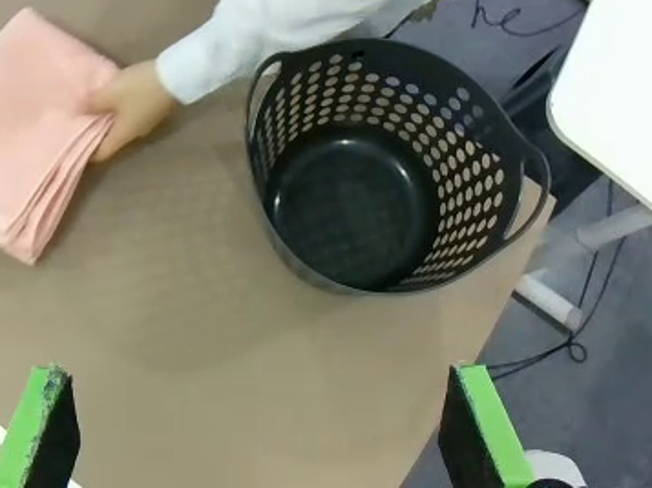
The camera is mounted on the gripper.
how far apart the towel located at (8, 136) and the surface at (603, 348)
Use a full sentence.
The distance separating the towel located at (8, 136) and the surface at (603, 348) is roughly 162.2 centimetres.

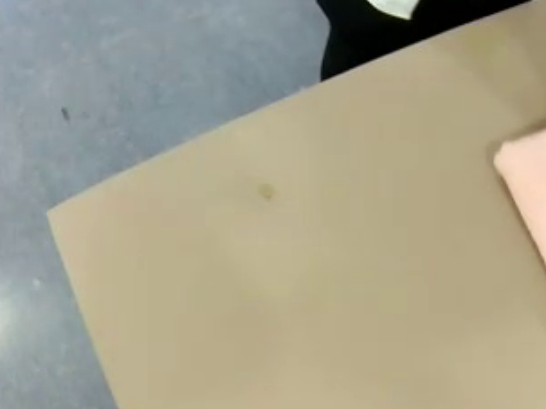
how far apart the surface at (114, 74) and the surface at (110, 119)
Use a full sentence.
The distance separating the surface at (114, 74) and the surface at (110, 119) is roughly 14.9 centimetres.

